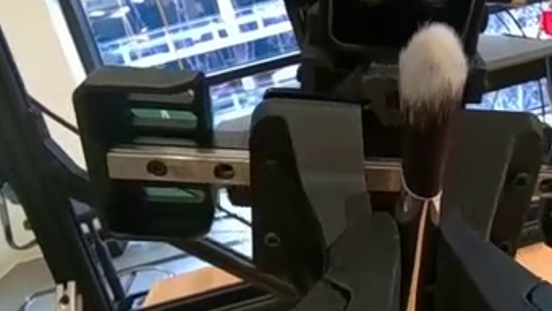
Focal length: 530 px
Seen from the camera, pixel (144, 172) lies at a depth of 168 millimeters.
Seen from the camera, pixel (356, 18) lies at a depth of 158 millimeters.
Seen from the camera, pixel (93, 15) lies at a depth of 3405 millimeters.
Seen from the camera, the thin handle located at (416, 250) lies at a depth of 90 millimeters.
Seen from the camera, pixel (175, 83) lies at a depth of 155 millimeters.
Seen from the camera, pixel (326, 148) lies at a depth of 137 millimeters.
